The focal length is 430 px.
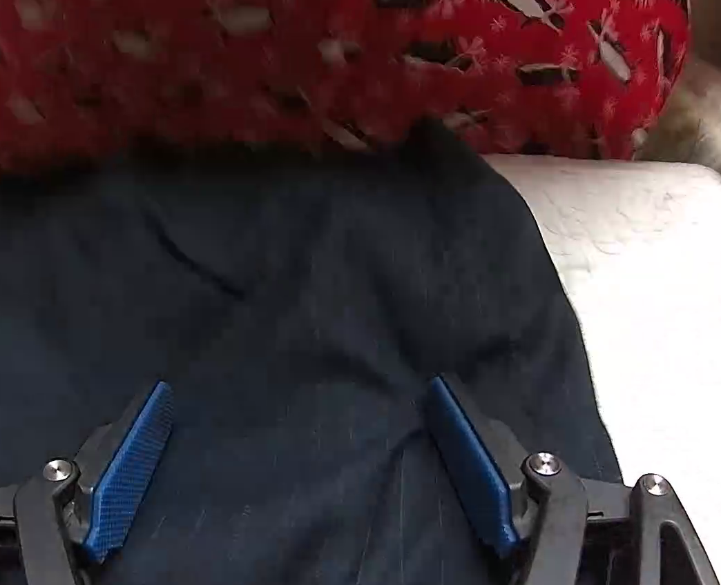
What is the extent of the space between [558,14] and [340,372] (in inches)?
11.46

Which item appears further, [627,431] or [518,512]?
[627,431]

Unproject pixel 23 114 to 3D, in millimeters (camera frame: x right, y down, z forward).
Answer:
(-263, -140, 233)

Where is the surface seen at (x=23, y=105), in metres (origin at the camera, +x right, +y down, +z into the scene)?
(-0.259, -0.146, 0.228)

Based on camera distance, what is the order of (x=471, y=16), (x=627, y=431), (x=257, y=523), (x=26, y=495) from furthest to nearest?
(x=471, y=16)
(x=627, y=431)
(x=257, y=523)
(x=26, y=495)

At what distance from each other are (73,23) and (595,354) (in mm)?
376

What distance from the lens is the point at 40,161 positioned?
26.5cm

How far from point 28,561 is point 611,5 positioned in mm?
410

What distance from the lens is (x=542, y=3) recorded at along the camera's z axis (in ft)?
0.755

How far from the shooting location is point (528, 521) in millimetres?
72

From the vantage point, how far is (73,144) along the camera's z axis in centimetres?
26.0

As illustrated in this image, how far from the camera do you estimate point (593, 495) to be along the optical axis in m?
0.078

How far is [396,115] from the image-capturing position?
287 millimetres

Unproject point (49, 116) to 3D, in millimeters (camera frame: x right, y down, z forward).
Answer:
(-235, -135, 239)

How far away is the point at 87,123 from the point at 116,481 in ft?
0.936

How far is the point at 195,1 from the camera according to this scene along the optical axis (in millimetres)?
199

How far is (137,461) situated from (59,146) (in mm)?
296

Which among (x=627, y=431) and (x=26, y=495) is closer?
(x=26, y=495)

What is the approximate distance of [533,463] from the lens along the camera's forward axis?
84 mm

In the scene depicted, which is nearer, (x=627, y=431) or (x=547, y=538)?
(x=547, y=538)

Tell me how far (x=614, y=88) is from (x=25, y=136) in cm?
49.5

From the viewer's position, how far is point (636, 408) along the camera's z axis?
16.8cm

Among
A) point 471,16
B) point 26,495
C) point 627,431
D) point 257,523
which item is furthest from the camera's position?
point 471,16
